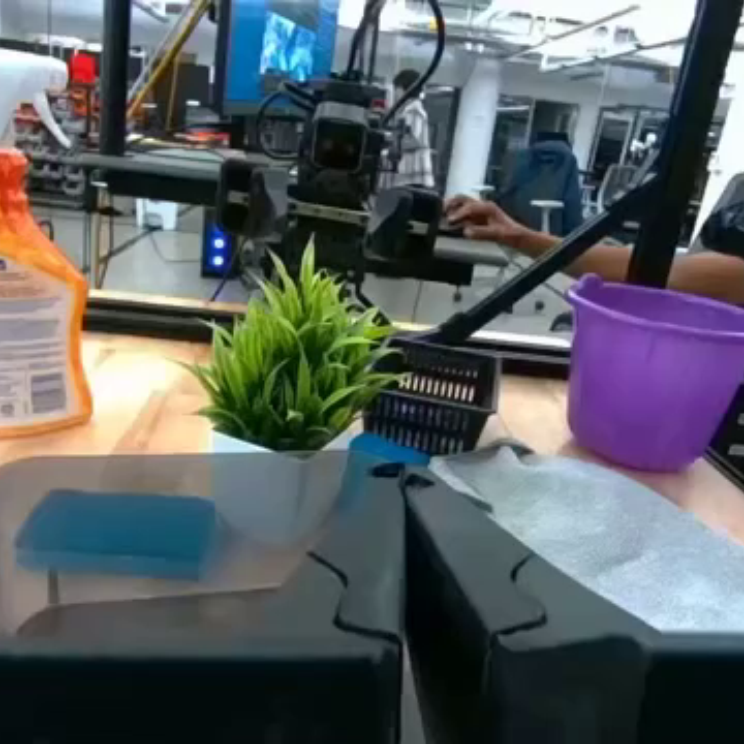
- To get the blue sponge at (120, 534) to the horizontal middle of the wrist-camera image, which way does it need to be moved sideways?
- Right
- Can you confirm whether the blue sponge is narrower than 10cm? Return a boolean.
- True
